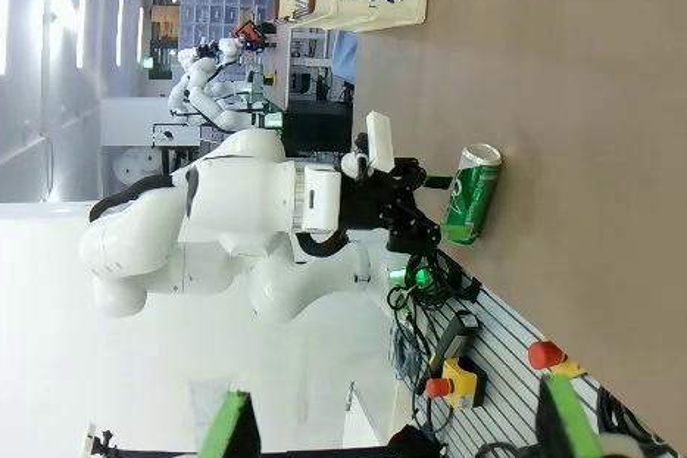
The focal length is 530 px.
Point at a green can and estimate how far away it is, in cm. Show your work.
Pixel: (478, 171)
Edge pixels: (455, 242), (486, 144)
Size in pixels = √((486 - 455)² + (242 - 144)²) = 103 px
Real size ≈ 14.1 cm
Depth = focal length × real size / size in pixels = 530 × 14.1 / 103 = 72.6 cm
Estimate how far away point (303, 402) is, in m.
2.156
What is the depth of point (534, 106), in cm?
60.0
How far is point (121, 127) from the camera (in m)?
5.347
